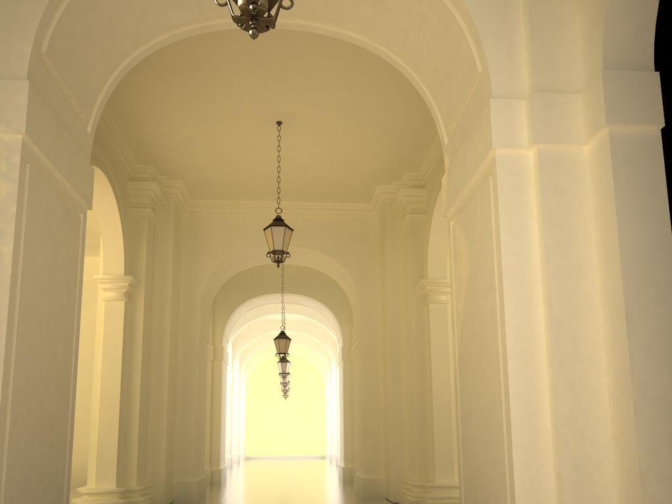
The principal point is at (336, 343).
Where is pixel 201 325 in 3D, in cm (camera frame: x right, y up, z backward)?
(-299, 41, -1282)

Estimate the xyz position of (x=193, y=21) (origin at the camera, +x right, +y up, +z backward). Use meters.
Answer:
(-1.45, 3.27, -5.82)

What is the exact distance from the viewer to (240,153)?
10.8 metres

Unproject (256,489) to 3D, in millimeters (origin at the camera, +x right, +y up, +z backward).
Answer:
(-2000, -3698, -14537)

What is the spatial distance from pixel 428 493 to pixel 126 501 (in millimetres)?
5262

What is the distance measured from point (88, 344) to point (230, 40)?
11550mm

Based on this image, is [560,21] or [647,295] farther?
[560,21]

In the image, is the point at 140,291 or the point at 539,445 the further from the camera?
the point at 140,291

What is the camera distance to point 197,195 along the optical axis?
12.7m

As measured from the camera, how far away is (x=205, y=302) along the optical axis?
43.7ft

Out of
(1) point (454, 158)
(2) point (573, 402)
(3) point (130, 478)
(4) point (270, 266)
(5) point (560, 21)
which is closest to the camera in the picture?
(2) point (573, 402)

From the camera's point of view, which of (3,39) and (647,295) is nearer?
(647,295)

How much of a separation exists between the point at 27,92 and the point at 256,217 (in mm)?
8949

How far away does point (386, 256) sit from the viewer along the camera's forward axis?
40.5 ft

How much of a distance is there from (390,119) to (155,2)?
16.5 feet

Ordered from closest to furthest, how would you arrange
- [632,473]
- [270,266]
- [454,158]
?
[632,473], [454,158], [270,266]

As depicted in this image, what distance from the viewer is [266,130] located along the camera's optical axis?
9.98 meters

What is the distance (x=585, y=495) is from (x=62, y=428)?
428cm

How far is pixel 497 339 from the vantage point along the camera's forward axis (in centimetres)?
449

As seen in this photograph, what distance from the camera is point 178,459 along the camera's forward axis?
12177mm

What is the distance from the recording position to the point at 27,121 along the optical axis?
427 cm

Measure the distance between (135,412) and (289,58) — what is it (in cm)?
655

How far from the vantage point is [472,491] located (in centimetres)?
508
